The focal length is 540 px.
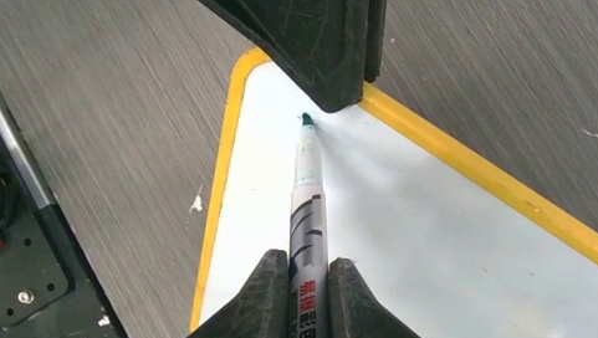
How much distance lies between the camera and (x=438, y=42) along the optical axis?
15.35 inches

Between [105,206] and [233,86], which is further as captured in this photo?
[105,206]

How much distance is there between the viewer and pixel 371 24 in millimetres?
151

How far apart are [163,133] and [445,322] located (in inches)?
11.09

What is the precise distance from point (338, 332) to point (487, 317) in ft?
0.407

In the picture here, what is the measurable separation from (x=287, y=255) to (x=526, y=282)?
0.086 m

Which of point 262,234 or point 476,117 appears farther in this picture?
point 476,117

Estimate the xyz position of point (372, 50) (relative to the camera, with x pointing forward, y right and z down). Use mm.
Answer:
(156, 21, -34)

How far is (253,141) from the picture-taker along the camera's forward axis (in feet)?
0.640

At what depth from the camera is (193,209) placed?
16.22 inches

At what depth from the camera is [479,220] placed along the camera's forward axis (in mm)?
167

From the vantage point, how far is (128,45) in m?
0.434

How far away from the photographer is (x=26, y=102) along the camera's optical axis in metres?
0.446

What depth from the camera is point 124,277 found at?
1.369ft

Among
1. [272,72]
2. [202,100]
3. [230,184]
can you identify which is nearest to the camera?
[272,72]

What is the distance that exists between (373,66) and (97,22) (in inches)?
13.60

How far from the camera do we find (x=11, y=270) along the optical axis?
424 mm

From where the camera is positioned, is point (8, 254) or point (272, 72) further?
point (8, 254)

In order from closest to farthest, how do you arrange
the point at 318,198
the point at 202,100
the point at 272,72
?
the point at 318,198
the point at 272,72
the point at 202,100

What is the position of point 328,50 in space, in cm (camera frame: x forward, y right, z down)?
(14.6, 0.8, -3.2)

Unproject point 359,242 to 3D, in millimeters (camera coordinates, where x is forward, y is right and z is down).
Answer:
(198, 23, 28)

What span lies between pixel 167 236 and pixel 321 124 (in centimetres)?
27.4

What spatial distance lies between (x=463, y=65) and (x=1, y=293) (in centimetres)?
39.3
